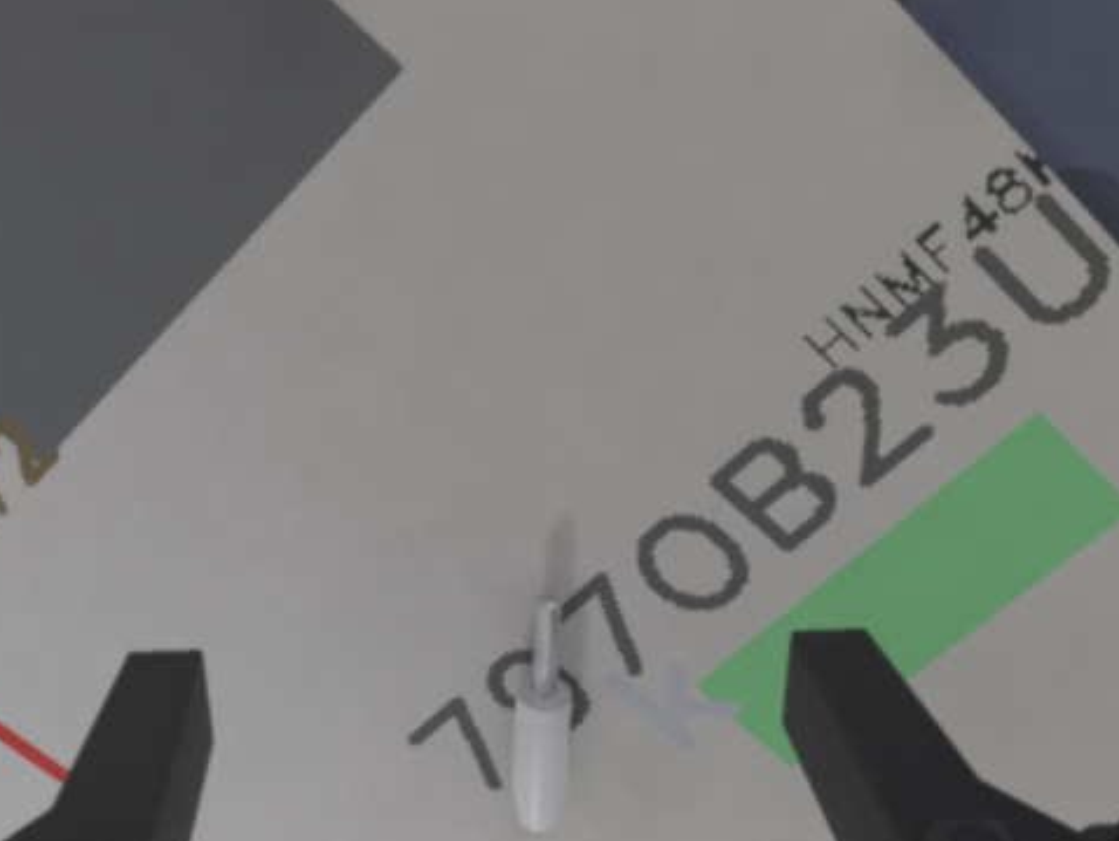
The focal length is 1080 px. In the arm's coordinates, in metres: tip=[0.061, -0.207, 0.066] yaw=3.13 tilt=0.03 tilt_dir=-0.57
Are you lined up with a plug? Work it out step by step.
Plug: pixel (541, 725)
Going straight down, the gripper lands at: (485, 530)
Gap right in the picture ≈ 0.008 m
Gap up in the picture ≈ -0.029 m
Picture right, in the arm's axes = (cos(yaw), sin(yaw)) = (cos(3.13), sin(3.13)) = (-1.000, 0.012)
Picture up, in the arm's axes = (-sin(yaw), cos(yaw)) = (-0.012, -1.000)
Move = gap right × picture right + gap up × picture up = 0.008 × (-1.000, 0.012) + (-0.029) × (-0.012, -1.000) = (-0.008, 0.029) m
New position = tip + move = (0.061, -0.207) + (-0.008, 0.029) = (0.053, -0.178) m
Length of the move = √((-0.008)² + 0.029²) = 0.030 m
Lined up (within 0.02 m)? 0.030 ≥ 0.02, so no
